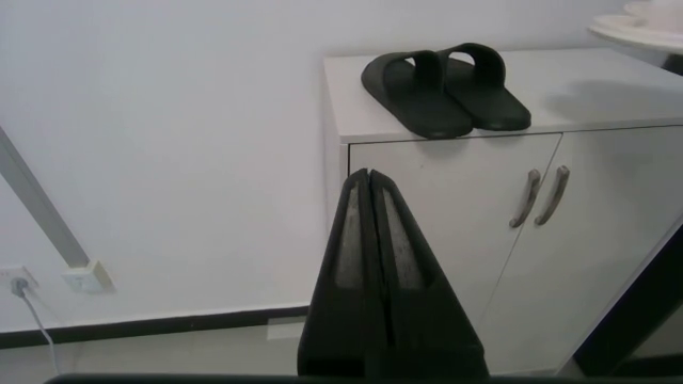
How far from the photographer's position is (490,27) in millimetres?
615

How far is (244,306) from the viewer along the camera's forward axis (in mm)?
981

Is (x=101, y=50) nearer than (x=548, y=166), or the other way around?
(x=548, y=166)

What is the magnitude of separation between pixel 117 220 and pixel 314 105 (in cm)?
50.0

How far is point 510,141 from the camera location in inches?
15.42

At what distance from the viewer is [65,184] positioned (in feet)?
2.246

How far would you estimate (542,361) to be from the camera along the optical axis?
799 millimetres

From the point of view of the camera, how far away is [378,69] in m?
0.414

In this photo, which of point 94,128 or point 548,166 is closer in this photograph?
point 548,166

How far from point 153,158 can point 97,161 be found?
0.104m

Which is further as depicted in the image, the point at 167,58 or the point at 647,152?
the point at 167,58

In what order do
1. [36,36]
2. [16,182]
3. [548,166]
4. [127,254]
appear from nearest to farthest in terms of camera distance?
1. [548,166]
2. [36,36]
3. [16,182]
4. [127,254]

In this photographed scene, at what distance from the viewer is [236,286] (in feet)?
3.035

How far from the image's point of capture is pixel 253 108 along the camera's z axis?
0.643 m

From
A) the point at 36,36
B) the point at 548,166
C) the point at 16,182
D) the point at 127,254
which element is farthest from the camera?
the point at 127,254

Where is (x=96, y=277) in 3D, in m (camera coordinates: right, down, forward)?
(-0.576, 0.197, 0.816)

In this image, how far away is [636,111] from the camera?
16.17 inches

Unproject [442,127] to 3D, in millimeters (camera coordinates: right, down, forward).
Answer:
(104, -69, 349)

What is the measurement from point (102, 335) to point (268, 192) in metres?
0.682

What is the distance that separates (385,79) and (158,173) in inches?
20.29

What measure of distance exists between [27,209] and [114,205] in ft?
0.509

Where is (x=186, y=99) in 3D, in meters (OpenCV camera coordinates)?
(-0.274, -0.171, 0.618)

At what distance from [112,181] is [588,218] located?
2.775 feet
